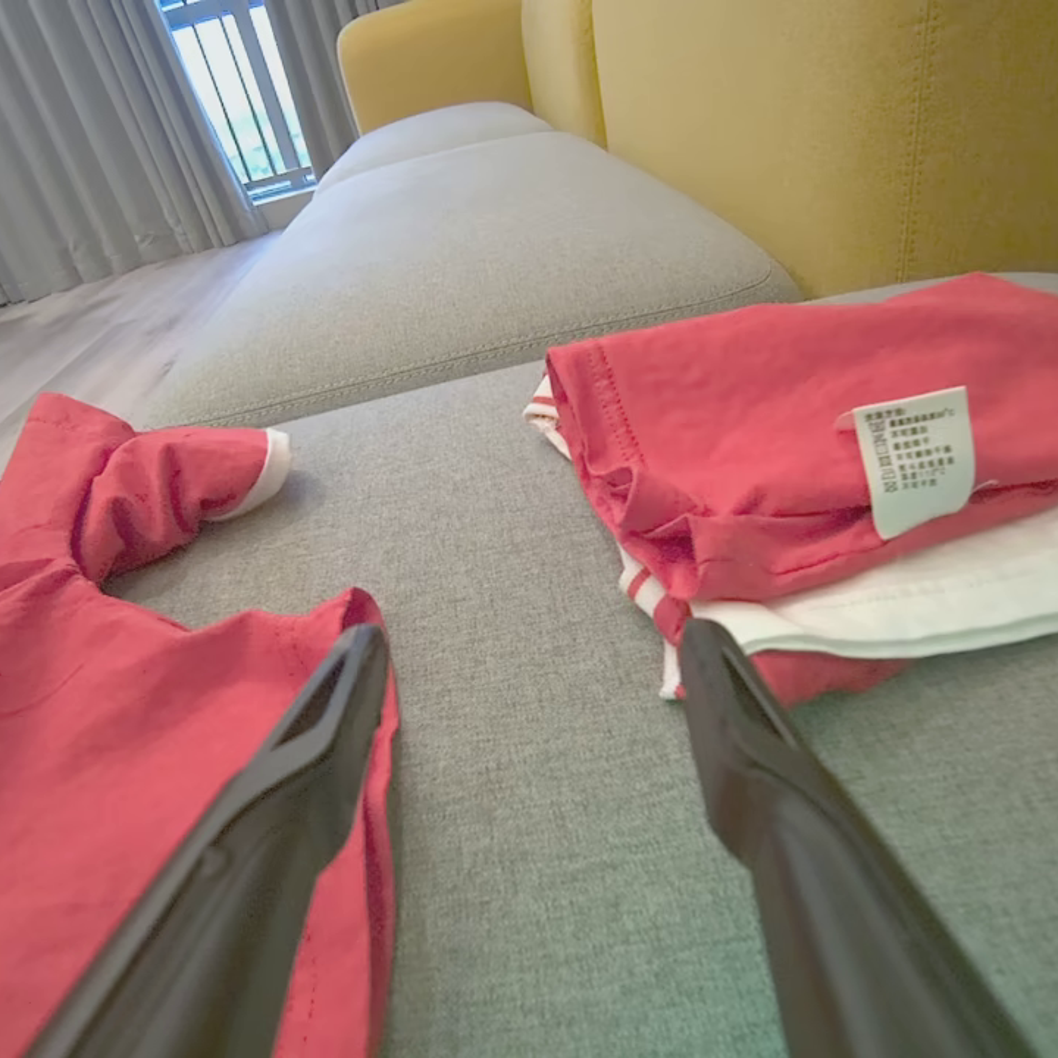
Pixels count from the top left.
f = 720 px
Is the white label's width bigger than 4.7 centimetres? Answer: no
